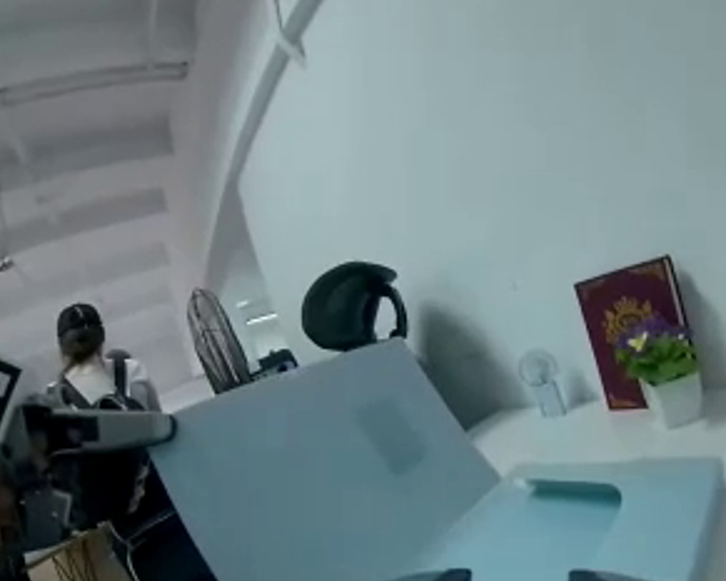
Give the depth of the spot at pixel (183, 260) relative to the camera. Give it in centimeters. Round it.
413 cm or so.
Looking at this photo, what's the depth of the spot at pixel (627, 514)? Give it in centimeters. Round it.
Somewhere near 19 cm.
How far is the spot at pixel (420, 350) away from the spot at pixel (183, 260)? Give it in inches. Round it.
Estimated: 147 in.
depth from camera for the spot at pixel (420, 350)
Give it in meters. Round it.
Its depth is about 1.02 m.
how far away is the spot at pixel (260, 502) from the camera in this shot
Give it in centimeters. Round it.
33 cm or so.
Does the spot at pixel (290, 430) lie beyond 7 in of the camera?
yes
